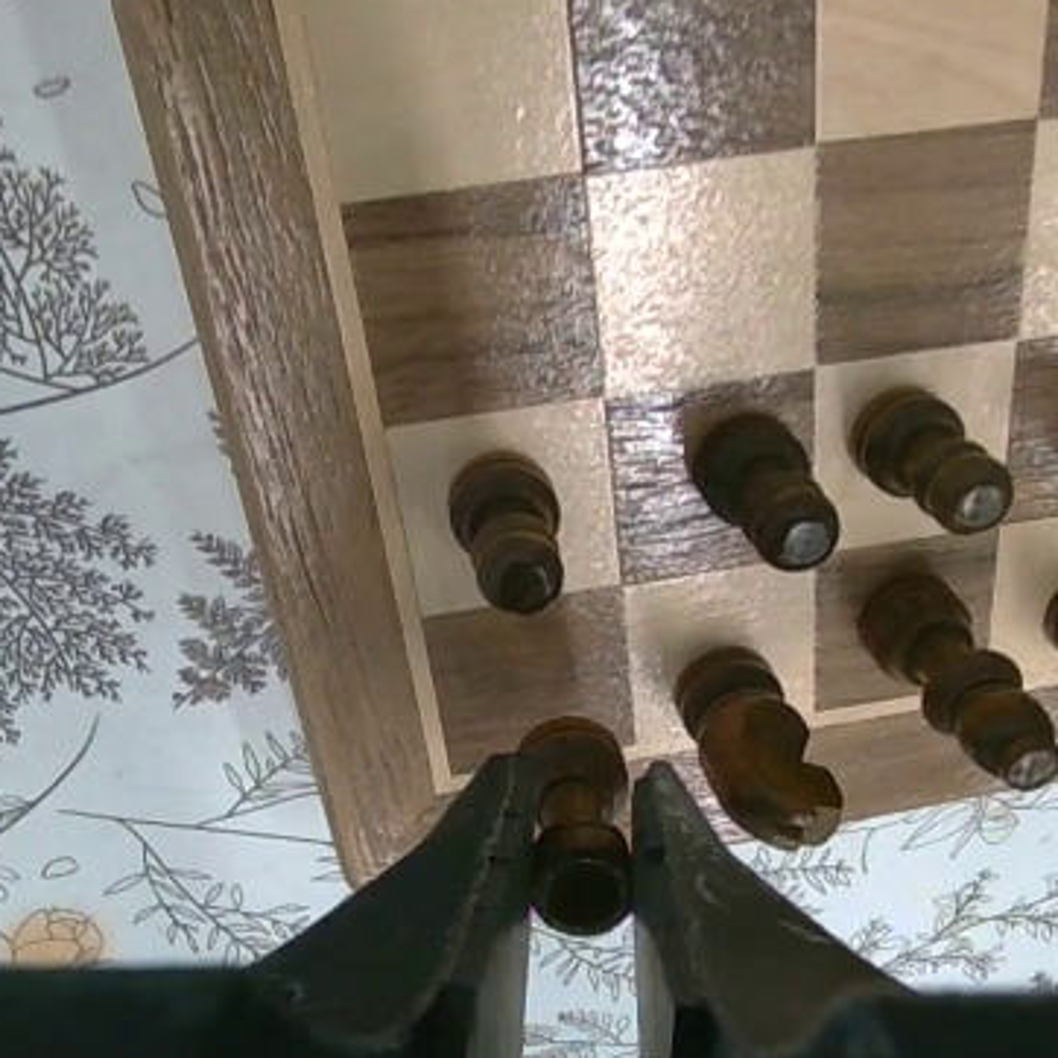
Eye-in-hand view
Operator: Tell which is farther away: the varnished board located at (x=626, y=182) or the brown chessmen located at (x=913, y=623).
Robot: My answer is the brown chessmen.
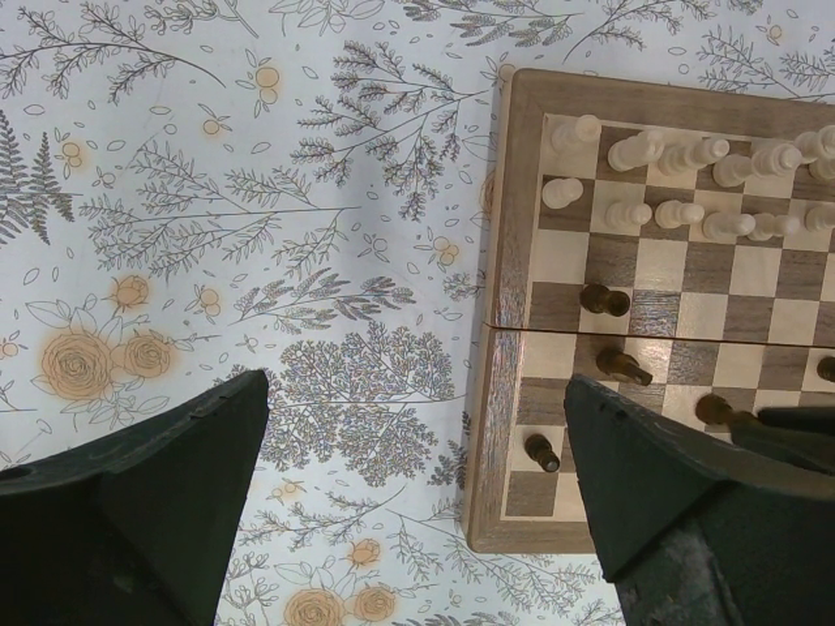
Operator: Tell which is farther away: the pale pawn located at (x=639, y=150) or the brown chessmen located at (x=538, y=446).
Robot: My answer is the brown chessmen.
